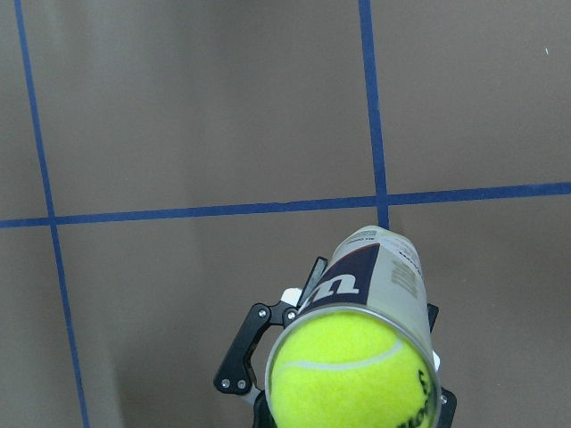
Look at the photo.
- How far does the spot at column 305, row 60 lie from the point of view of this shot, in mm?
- Approximately 386 millimetres.
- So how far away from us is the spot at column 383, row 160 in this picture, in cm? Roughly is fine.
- Approximately 38 centimetres.
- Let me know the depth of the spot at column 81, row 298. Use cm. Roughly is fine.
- Approximately 51 centimetres.
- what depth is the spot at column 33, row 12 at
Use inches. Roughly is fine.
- Approximately 19 inches.
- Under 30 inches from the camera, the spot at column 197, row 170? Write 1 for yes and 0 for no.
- 1
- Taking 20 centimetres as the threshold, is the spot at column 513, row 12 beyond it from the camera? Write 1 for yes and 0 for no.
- 1
